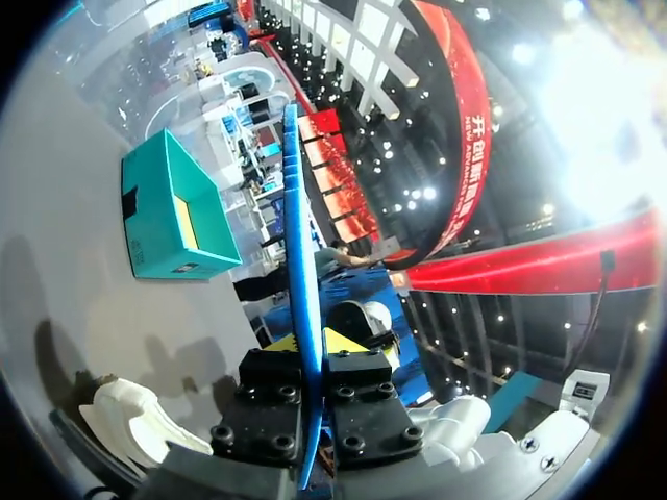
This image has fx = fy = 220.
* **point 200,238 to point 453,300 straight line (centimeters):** 668
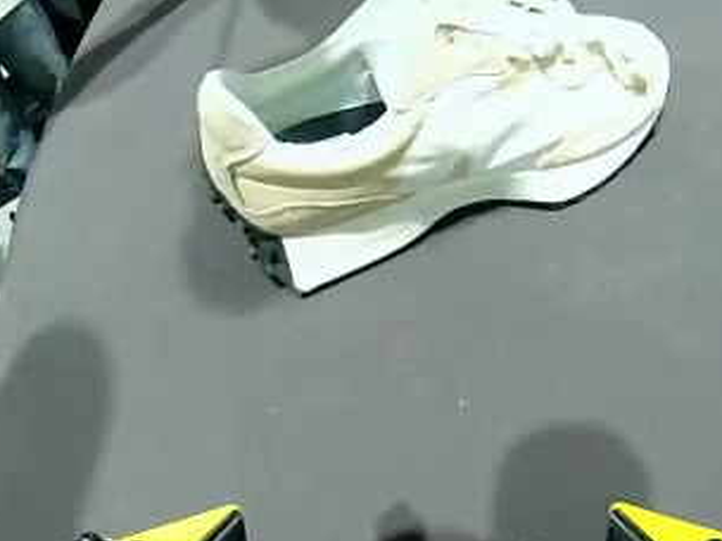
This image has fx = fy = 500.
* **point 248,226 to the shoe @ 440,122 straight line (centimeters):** 14
